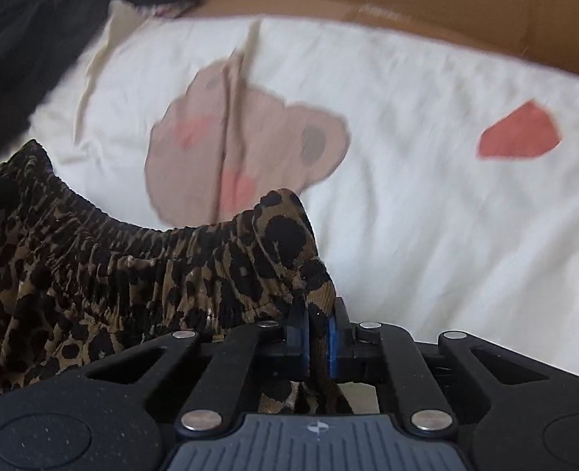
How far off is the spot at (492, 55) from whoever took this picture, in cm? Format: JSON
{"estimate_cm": 30.8}

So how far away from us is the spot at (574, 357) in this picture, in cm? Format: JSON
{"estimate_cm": 17.1}

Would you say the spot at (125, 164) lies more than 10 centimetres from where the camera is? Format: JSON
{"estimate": true}

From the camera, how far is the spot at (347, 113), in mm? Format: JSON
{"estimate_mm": 303}

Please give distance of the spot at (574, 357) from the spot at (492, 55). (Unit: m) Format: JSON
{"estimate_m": 0.280}

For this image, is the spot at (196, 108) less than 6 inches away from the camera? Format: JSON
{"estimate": false}

